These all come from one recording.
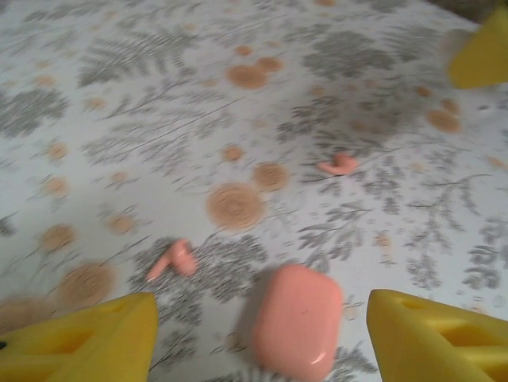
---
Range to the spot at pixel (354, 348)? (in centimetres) 18 centimetres
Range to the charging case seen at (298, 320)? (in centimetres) 16 centimetres
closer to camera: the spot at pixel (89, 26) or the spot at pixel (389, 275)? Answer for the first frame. The spot at pixel (389, 275)
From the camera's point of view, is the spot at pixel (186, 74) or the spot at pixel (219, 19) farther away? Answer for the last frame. The spot at pixel (219, 19)
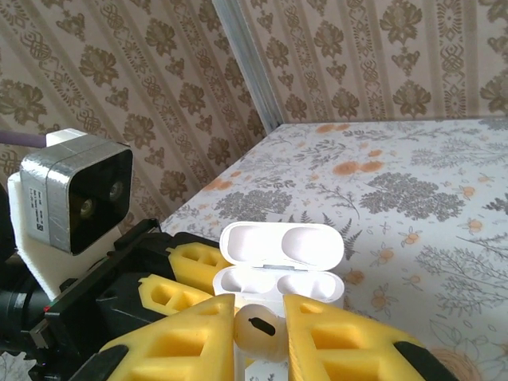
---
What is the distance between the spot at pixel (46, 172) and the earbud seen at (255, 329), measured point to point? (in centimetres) 9 centimetres
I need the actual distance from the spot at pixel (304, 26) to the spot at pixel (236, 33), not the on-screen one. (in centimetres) 18 centimetres
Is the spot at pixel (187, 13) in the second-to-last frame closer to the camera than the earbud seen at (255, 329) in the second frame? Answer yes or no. No
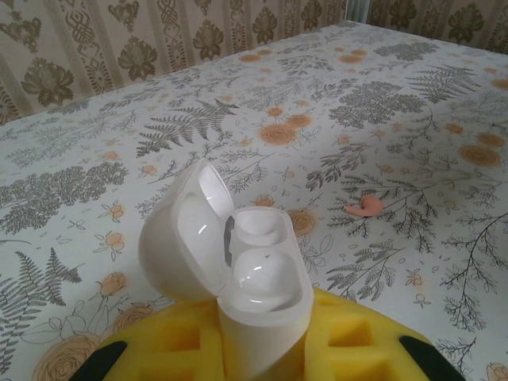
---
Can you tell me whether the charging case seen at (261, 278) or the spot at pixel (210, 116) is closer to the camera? The charging case seen at (261, 278)
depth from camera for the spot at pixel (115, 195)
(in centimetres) 30 centimetres
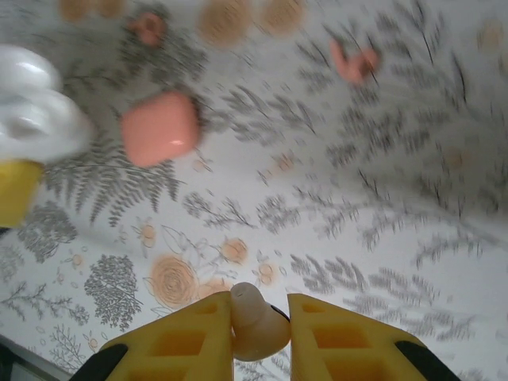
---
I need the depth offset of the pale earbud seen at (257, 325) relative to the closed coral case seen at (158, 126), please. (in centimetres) -13 centimetres
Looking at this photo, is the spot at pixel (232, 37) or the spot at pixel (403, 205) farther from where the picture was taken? The spot at pixel (232, 37)
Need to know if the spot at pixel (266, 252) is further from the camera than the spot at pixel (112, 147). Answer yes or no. No
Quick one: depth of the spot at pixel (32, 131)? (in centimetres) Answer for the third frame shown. 40 centimetres
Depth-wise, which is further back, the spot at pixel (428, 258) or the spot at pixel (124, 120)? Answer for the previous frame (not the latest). The spot at pixel (124, 120)
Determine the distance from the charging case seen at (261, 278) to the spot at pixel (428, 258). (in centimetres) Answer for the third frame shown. 21 centimetres
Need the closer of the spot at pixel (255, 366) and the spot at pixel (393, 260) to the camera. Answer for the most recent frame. The spot at pixel (393, 260)
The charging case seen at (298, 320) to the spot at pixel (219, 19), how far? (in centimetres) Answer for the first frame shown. 40 centimetres
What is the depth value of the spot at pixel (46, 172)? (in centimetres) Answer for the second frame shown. 11 centimetres
